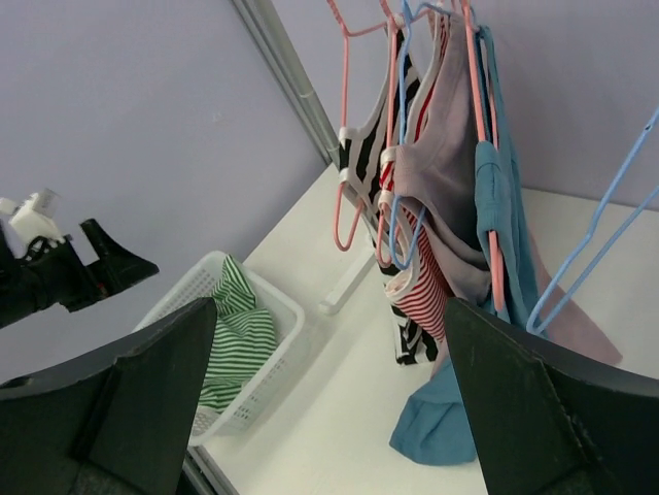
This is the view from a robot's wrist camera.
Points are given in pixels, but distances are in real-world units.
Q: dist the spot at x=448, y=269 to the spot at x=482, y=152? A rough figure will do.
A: roughly 19 centimetres
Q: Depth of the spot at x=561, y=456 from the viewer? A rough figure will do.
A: 7 centimetres, roughly.
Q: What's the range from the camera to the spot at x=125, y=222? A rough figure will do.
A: 80 centimetres, roughly.
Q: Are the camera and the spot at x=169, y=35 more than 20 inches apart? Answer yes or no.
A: Yes.
